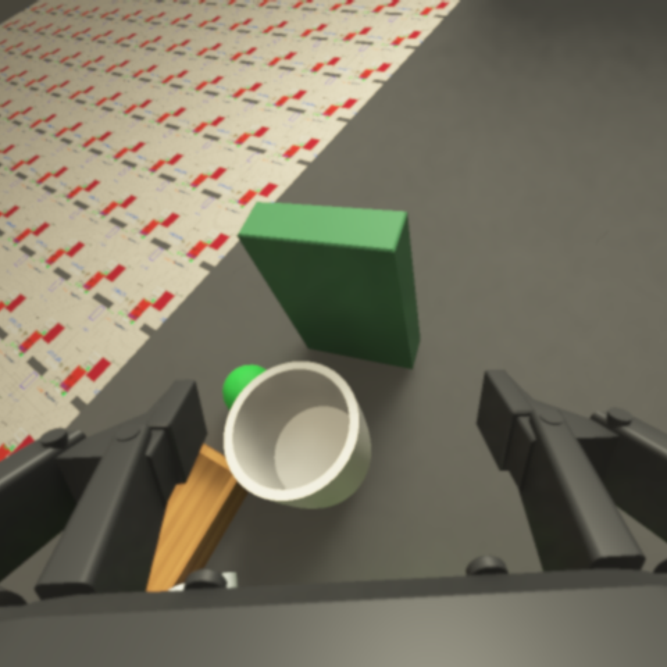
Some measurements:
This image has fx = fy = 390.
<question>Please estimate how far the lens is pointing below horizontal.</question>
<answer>56 degrees</answer>
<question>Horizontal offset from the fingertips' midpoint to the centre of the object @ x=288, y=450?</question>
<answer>4.3 cm</answer>
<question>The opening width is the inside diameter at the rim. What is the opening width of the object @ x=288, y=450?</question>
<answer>5.6 cm</answer>
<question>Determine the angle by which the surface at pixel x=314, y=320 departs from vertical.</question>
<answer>0 degrees</answer>
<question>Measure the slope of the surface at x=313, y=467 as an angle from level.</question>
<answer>0 degrees</answer>
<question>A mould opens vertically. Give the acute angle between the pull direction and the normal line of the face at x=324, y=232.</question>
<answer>0 degrees</answer>
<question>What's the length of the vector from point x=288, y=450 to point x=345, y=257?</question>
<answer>12.0 cm</answer>
